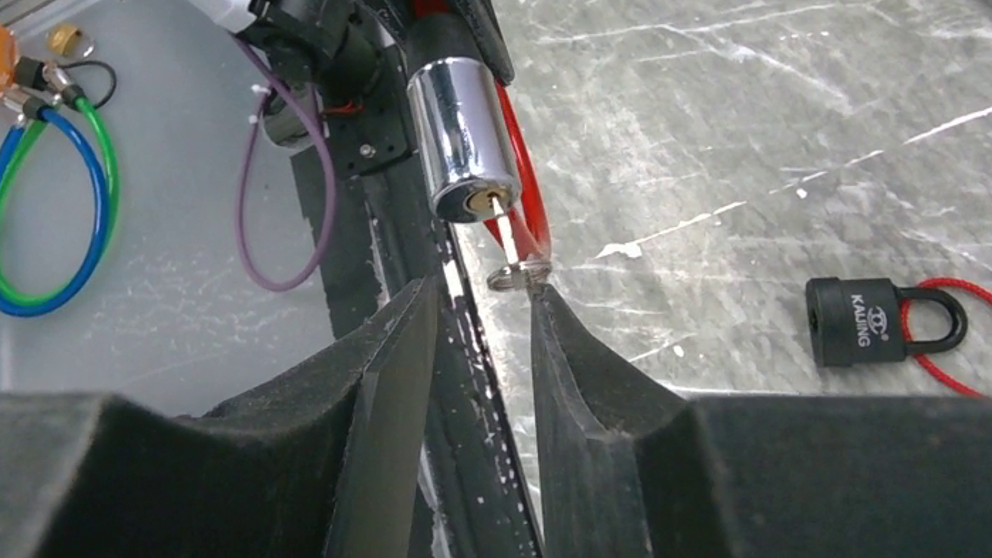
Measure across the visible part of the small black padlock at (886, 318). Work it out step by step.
Real span ≈ 5.2 cm
Endpoints: (886, 279), (886, 362)
Span in pixels = 362 − 279 = 83 px
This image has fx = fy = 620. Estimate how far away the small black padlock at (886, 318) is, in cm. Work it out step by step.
Depth = focal length × real span ÷ span in pixels = 620 × 5.2 ÷ 83 = 38.8 cm
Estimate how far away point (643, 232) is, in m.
0.464
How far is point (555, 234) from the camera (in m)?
0.483
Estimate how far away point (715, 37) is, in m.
0.489
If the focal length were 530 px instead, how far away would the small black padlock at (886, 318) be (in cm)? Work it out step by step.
Depth = focal length × real span ÷ span in pixels = 530 × 5.2 ÷ 83 = 33.2 cm
